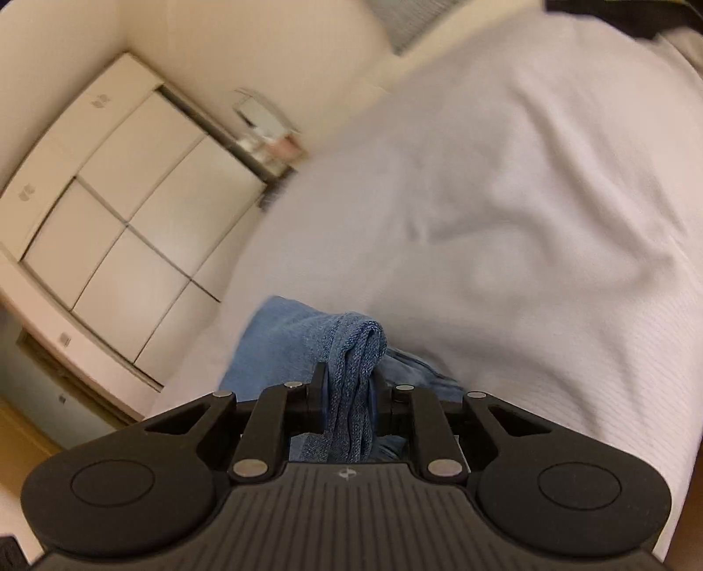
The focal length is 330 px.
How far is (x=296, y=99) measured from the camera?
3.511 ft

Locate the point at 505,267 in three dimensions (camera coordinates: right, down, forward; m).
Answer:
(0.099, -0.022, 0.195)

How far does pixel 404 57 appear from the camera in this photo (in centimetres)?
69.2

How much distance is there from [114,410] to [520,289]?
3.156m

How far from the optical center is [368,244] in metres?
0.382

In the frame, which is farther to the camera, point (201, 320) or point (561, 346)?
point (201, 320)

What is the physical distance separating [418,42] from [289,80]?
572mm

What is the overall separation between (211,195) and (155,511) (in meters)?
1.937

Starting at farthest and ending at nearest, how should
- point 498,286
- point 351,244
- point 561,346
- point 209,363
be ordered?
point 209,363 > point 351,244 > point 498,286 > point 561,346

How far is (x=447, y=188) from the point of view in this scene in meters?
0.303

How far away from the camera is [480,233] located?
0.234 meters

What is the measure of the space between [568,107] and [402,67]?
0.733 m

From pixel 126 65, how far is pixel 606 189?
99.39 inches

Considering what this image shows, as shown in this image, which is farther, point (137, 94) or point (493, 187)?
point (137, 94)

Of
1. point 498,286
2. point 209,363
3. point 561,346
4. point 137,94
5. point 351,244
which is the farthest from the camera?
point 137,94

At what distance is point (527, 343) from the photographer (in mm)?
152

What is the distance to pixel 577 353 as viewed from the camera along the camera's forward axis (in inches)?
5.05

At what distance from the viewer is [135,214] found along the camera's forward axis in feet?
5.118

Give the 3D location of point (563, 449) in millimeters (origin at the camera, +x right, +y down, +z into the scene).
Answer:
(47, 33, 56)

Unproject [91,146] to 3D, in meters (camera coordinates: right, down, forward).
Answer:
(-1.638, -0.969, 1.381)

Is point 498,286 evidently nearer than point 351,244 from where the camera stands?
Yes

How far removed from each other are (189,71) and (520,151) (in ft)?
5.919

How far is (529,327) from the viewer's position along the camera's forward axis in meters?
0.157
